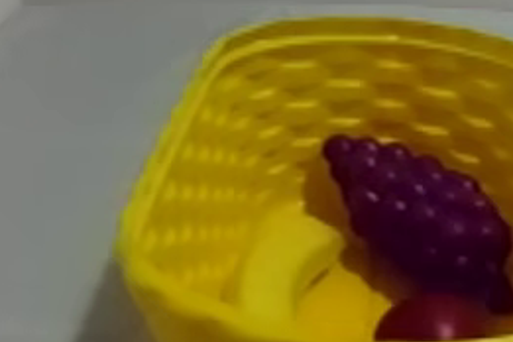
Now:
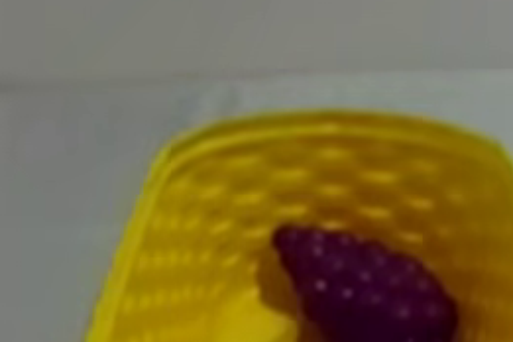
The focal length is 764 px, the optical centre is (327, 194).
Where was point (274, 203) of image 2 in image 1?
[326, 112]
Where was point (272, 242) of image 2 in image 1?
[322, 152]
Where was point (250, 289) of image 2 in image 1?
[295, 201]
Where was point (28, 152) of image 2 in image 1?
[70, 61]
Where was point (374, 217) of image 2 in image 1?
[430, 134]
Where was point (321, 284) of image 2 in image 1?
[372, 194]
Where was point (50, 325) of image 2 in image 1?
[80, 226]
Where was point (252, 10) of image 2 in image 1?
out of view
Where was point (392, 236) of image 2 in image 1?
[447, 155]
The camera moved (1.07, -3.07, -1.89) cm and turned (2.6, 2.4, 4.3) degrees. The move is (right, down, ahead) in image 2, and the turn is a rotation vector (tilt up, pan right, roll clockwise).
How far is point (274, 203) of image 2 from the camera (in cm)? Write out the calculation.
Same point in image 1: (326, 112)
Lens distortion: small
Corrected for the turn = (326, 112) rotated by (-2.6, -2.4, -4.3) degrees = (289, 148)
Parallax in y = 148 - 203 = -55 px
Pixels from centre = 148 - 194 = -46 px
Depth = (focal length * move down - pixels from centre * move ahead) / parallax = (764 * (-3.07) - (-46) * (-1.89)) / (-55) = (-2345.48 - 86.94) / (-55) = -2432.42 / (-55) = 44.2 cm
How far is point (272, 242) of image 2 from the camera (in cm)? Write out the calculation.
Same point in image 1: (322, 152)
Lens distortion: small
Corrected for the turn = (322, 152) rotated by (-2.6, -2.4, -4.3) degrees = (288, 188)
Parallax in y = 188 - 242 = -54 px
Pixels from centre = 188 - 194 = -6 px
Depth = (focal length * move down - pixels from centre * move ahead) / parallax = (764 * (-3.07) - (-6) * (-1.89)) / (-54) = (-2345.48 - 11.34) / (-54) = -2356.82 / (-54) = 43.6 cm
